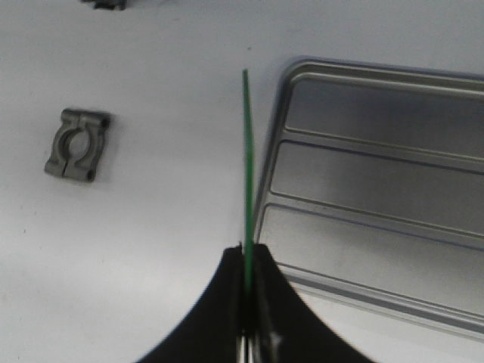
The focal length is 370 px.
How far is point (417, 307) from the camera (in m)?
0.222
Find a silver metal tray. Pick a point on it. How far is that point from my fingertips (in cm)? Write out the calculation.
Where the fingertips would meet: at (249, 275), depth ≈ 11.7 cm
Silver metal tray: at (370, 203), depth ≈ 23.5 cm
Ahead = object depth - fingertip depth = 23.5 - 11.7 = 11.8 cm
Right of the fingertips ≈ 7.9 cm
Down from the fingertips ≈ -1.3 cm
Distance = sqrt(ahead^2 + right^2 + down^2) = sqrt(11.8^2 + 7.9^2 + (-1.3)^2) = 14.3 cm
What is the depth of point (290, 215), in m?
0.247
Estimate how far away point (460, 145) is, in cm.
22.6
